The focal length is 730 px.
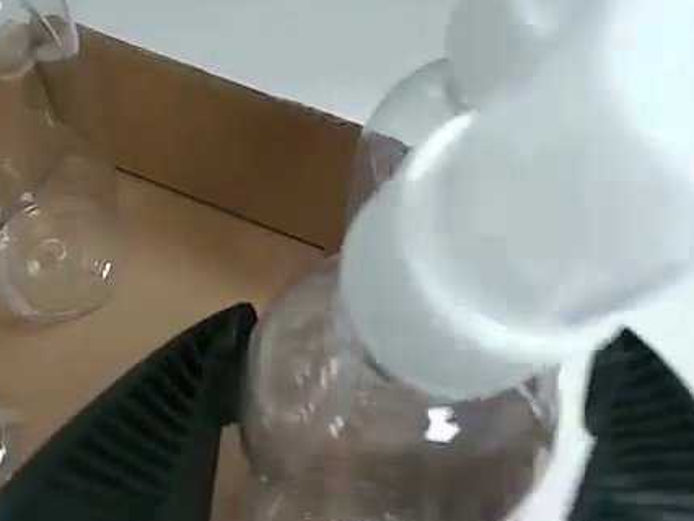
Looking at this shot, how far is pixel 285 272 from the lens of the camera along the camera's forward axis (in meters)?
0.21

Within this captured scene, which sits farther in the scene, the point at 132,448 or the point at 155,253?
the point at 155,253

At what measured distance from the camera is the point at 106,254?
8.00 inches

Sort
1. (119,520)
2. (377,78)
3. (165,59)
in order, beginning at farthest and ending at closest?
(377,78) > (165,59) > (119,520)

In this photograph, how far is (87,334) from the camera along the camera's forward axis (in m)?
0.19

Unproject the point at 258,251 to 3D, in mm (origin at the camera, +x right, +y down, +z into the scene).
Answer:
(-26, -3, 211)

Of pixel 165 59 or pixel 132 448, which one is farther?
pixel 165 59

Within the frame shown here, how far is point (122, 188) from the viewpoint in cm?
21.9

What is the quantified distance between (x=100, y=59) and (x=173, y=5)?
94mm

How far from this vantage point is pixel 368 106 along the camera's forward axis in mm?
249

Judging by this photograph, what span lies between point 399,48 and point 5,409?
0.18 meters

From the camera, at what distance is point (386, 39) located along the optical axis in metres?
0.27

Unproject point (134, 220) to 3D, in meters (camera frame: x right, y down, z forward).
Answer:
(-0.063, -0.012, 0.213)

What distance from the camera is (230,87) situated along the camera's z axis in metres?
0.18

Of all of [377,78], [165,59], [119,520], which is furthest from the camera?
[377,78]

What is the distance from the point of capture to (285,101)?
0.18m

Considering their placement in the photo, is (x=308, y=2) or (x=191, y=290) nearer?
(x=191, y=290)

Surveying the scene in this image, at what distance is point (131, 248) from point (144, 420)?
11.5 cm

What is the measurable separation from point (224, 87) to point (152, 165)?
0.147ft

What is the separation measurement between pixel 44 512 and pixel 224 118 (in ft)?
0.41

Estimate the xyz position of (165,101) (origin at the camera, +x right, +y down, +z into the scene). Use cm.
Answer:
(-4.8, -4.2, 19.2)

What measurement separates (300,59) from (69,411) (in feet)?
0.48

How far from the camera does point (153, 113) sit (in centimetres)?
19.7
